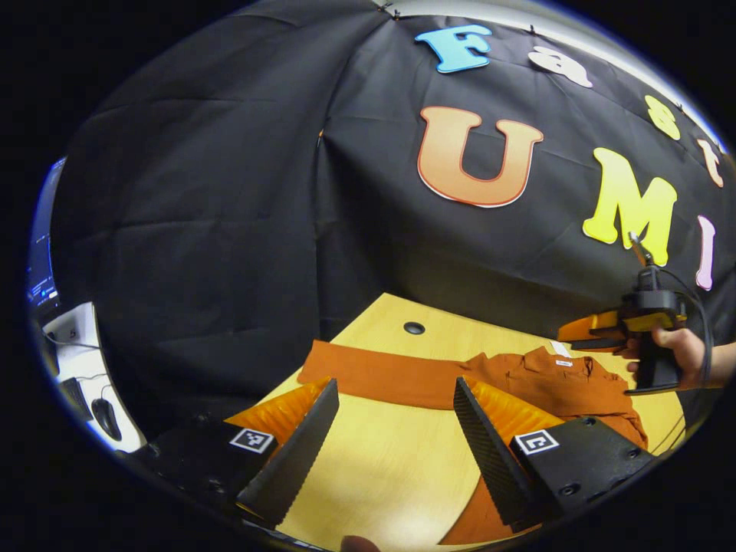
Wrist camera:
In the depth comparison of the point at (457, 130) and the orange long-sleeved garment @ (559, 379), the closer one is the orange long-sleeved garment @ (559, 379).
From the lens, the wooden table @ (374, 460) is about 24 centimetres away.
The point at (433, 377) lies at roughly 41 centimetres from the camera.
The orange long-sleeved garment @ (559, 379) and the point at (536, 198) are 49 centimetres apart.
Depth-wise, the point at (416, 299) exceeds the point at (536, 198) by 27 centimetres.
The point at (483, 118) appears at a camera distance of 44 centimetres.
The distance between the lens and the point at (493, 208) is 50 centimetres.
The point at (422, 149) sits 52 centimetres from the camera.
